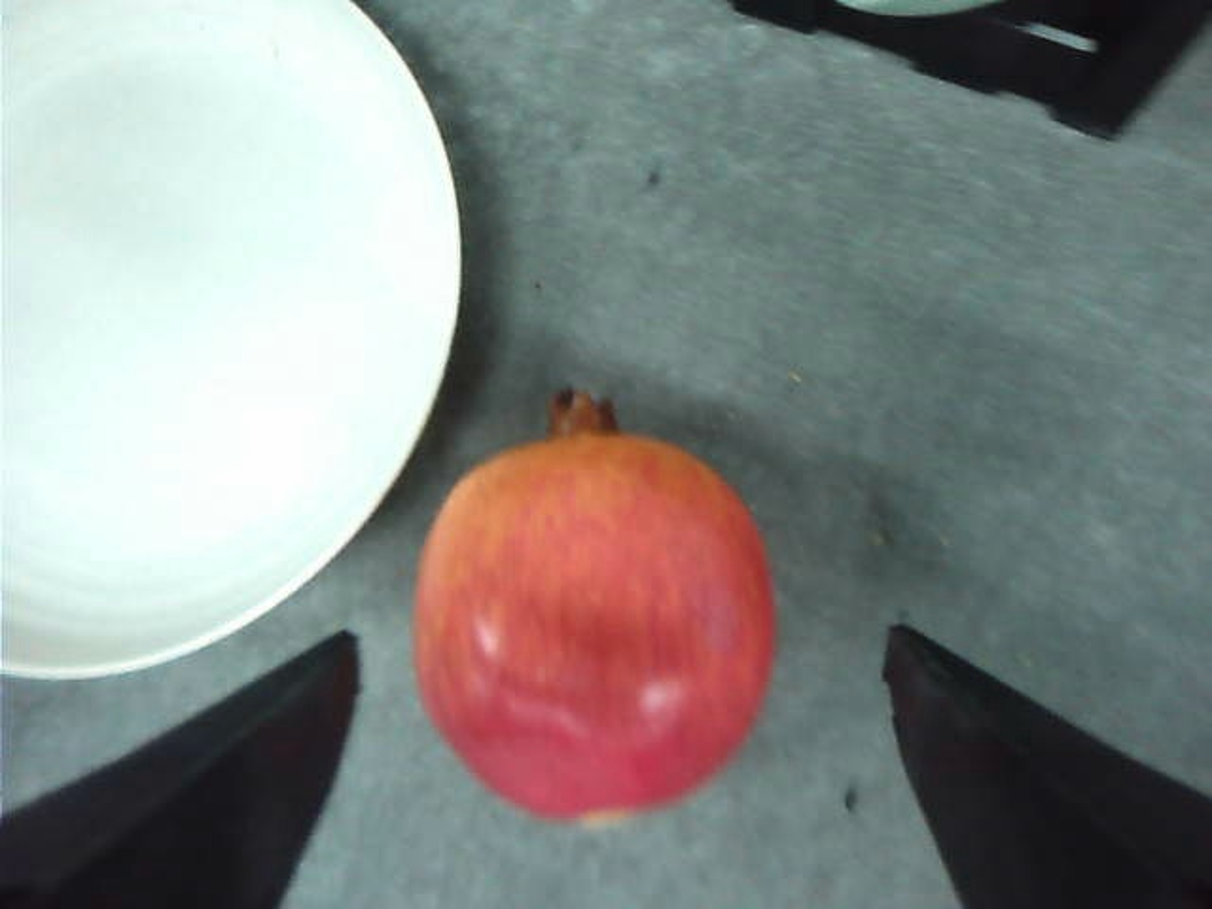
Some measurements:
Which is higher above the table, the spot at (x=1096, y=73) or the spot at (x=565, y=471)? The spot at (x=565, y=471).
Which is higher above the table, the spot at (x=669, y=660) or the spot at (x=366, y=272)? The spot at (x=669, y=660).
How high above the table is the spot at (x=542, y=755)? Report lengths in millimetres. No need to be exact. Around 69mm.
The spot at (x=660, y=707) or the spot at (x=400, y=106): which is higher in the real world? The spot at (x=660, y=707).
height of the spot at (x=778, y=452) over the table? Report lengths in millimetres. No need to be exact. Around 0mm.
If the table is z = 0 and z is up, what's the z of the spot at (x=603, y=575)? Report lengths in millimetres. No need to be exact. Around 71mm.
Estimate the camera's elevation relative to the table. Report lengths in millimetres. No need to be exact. Around 223mm.
